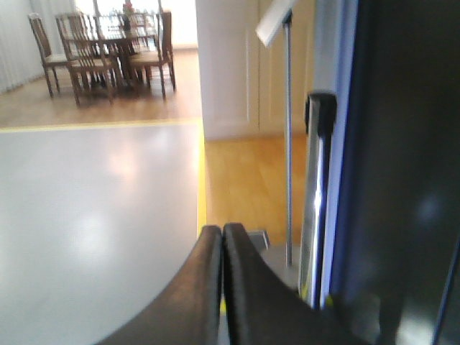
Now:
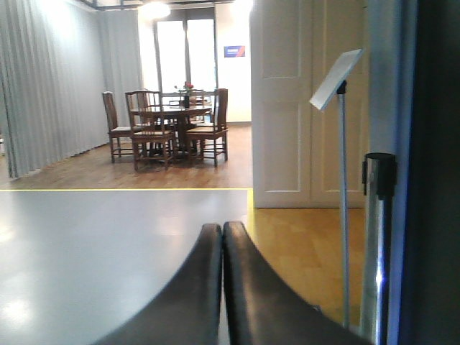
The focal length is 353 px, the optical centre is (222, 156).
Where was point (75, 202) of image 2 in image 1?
[13, 143]
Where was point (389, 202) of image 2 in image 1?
[328, 140]
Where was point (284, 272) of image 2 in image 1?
[235, 200]
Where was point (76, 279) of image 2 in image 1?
[26, 224]
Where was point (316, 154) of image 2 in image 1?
[264, 83]
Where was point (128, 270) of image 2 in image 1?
[80, 211]
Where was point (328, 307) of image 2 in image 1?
[274, 230]
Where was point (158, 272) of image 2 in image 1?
[111, 210]
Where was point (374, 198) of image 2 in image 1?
[315, 135]
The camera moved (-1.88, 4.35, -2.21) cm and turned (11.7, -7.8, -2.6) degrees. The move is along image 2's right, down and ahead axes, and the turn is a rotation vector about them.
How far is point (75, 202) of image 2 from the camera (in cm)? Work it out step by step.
In image 1: (13, 143)
Lens distortion: small
Corrected for the turn = (13, 143) rotated by (-11.7, 7.8, 2.6) degrees = (71, 206)
Disparity in x = 71 - 75 = -4 px, too small to triangulate
Depth by eye ≈ 343.5 cm
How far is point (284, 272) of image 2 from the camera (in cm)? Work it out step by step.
In image 1: (235, 200)
Lens distortion: small
Corrected for the turn = (235, 200) rotated by (-11.7, 7.8, 2.6) degrees = (282, 279)
Disparity in y = 279 - 272 = 7 px, too small to triangulate
Depth by eye ≈ 204.9 cm
